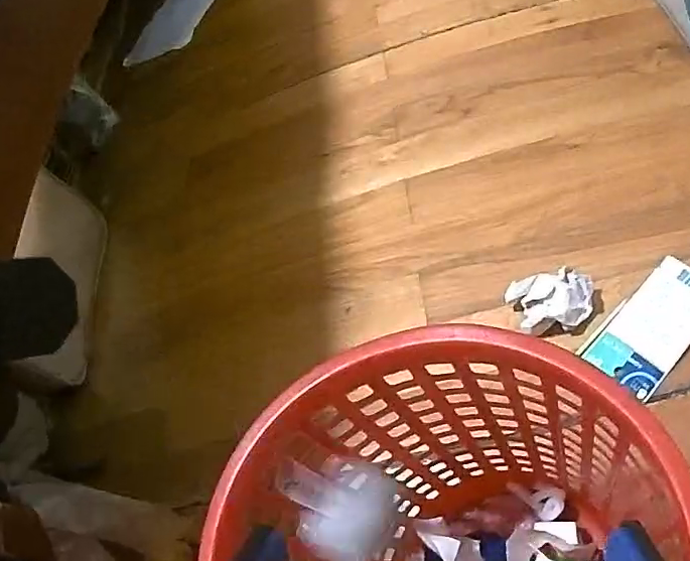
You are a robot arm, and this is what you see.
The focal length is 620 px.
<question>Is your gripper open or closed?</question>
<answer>It looks open, with its two dark tips spread well apart.</answer>
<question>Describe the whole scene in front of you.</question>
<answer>A red plastic basket with slotted sides stands on a wood-plank floor, with paper scraps and other litter inside it. A crumpled piece of white paper and a flat white, teal and blue carton lie on the floor beside it. The left side is in shadow, with a brown surface and some pale items along the edge.</answer>
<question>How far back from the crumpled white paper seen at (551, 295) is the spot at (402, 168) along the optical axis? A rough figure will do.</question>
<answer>191 mm</answer>
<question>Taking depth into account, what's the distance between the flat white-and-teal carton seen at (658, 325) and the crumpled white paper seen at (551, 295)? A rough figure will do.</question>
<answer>106 mm</answer>
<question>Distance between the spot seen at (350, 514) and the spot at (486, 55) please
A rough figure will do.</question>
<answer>629 mm</answer>
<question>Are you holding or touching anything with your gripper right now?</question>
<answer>No, nothing can be seen held between the dark tips at the bottom edge of the view.</answer>
